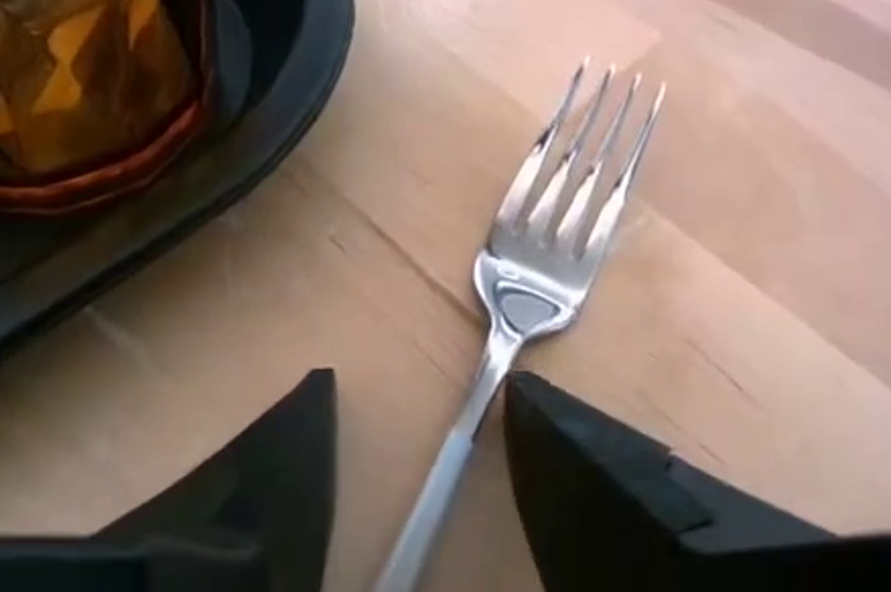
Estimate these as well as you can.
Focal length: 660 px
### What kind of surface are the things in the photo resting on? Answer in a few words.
A light wooden surface

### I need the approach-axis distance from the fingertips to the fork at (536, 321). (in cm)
1.5 cm

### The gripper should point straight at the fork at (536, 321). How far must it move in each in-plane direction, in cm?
2.1 cm right; 0.6 cm up

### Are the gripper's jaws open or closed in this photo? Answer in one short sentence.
The gripper's jaws are open.

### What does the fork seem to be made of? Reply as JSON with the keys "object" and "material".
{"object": "fork", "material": "metal"}

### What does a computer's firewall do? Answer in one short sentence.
A firewall filters network traffic to block unwanted connections.

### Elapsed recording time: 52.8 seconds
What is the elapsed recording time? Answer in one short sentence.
The elapsed recording time is 52.8 seconds.

